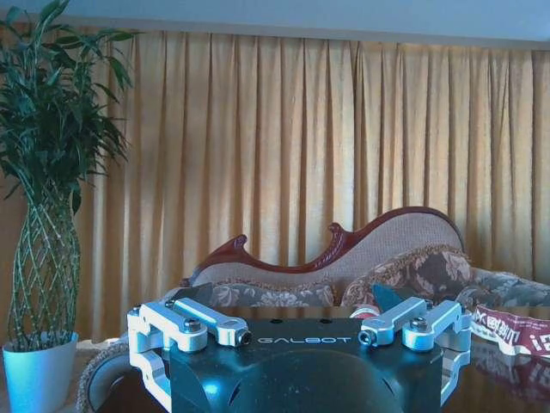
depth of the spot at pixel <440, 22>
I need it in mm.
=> 2225 mm
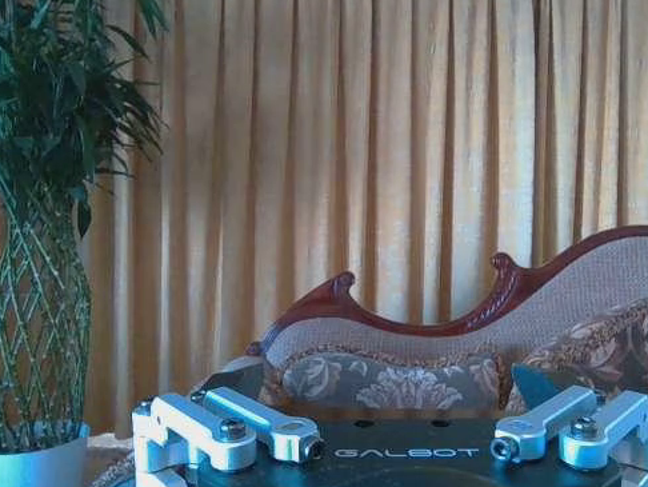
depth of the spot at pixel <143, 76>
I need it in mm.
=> 2457 mm
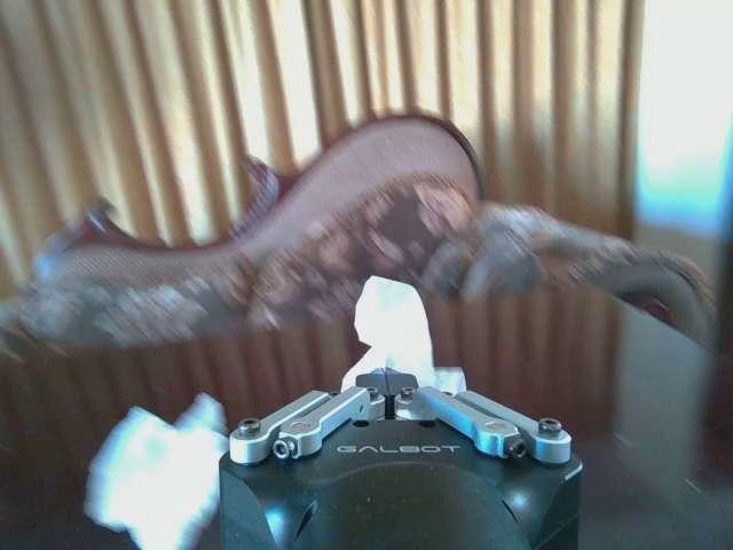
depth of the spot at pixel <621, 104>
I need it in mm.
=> 2135 mm
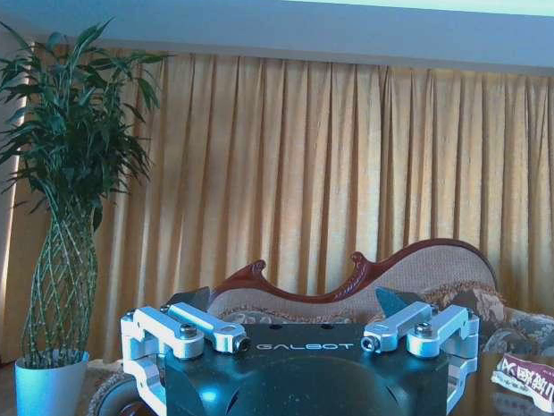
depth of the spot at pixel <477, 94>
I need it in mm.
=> 2670 mm
